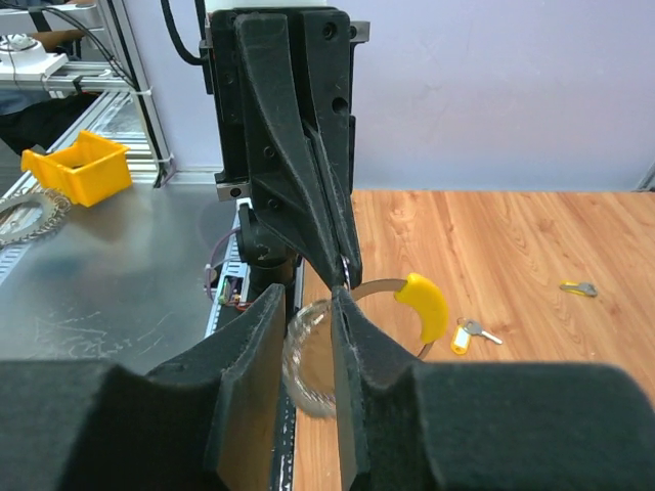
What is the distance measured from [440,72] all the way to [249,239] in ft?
1.519

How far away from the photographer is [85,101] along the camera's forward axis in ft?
3.802

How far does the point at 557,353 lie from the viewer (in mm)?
534

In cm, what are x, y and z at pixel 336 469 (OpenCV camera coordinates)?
(1.3, 24.6, 43.1)

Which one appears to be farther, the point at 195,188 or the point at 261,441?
the point at 195,188

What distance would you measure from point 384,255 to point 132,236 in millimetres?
435

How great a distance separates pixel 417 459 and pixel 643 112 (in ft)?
3.109

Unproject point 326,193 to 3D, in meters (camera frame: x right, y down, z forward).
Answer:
(0.001, -0.022, 0.176)

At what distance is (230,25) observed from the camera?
0.567 feet

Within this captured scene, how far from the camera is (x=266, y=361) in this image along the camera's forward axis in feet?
0.367

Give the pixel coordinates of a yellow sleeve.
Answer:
(425, 305)

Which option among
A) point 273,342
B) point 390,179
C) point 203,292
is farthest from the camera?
point 390,179

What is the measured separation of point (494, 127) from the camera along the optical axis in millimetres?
763

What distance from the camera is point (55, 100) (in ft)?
4.028

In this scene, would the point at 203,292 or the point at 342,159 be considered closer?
the point at 342,159

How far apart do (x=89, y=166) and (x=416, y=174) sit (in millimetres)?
624

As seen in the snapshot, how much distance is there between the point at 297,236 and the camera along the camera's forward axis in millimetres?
203

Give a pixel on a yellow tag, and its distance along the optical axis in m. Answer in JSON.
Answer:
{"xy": [464, 336], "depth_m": 0.550}

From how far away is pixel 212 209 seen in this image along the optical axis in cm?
74.6
